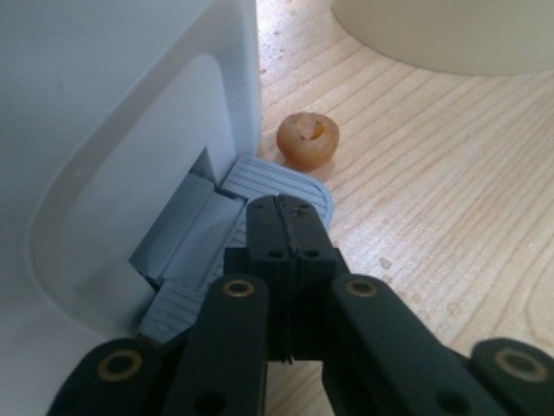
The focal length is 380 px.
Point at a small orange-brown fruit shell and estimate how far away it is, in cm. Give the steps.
Position in the image: (309, 141)
Endpoints: (277, 143), (338, 143)
Span in pixels = 338 − 277 = 61 px
Real span ≈ 2.1 cm
Depth = focal length × real span / span in pixels = 380 × 2.1 / 61 = 13.1 cm
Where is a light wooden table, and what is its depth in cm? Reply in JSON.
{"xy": [463, 227], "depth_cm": 12.3}
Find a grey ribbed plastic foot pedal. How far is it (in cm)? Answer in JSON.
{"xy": [265, 179], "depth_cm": 11.9}
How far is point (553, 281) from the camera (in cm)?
11.0
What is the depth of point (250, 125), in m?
0.12
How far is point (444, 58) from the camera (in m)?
0.16
